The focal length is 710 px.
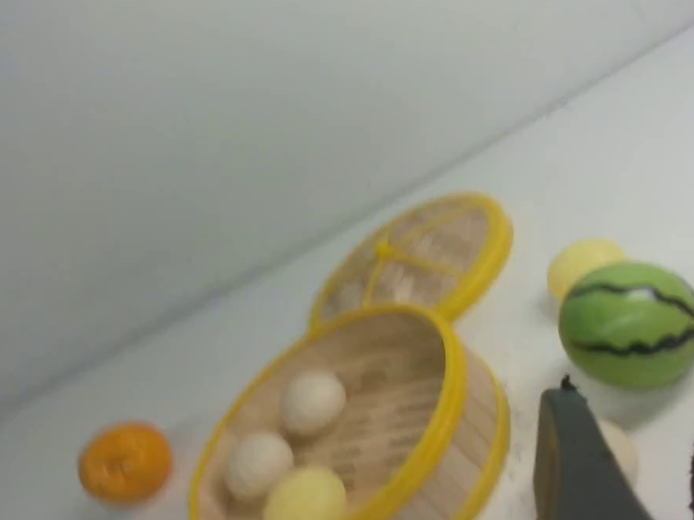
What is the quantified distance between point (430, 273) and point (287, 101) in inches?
12.38

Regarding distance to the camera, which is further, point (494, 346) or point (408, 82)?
point (408, 82)

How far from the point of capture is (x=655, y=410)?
387mm

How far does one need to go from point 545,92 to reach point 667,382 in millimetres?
445

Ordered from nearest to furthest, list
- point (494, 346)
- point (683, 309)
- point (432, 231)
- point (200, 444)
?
point (683, 309) < point (494, 346) < point (432, 231) < point (200, 444)

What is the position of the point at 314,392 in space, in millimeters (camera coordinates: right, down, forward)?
(-23, 96, 512)

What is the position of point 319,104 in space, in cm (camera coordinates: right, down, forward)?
(-3.1, -17.5, 79.9)

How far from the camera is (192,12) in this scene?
29.28 inches

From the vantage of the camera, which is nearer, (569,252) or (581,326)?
(581,326)

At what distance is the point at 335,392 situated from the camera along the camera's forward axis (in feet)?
1.688

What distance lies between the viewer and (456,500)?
402 millimetres

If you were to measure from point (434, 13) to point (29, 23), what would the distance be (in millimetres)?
423

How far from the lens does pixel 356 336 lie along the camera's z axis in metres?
0.566

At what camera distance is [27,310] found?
0.987 m

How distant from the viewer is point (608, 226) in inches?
20.51

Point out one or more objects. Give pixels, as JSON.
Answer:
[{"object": "cream bun", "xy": [623, 448]}]

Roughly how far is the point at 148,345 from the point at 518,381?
2.103 ft

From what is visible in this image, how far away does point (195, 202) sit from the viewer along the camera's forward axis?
88.5 cm
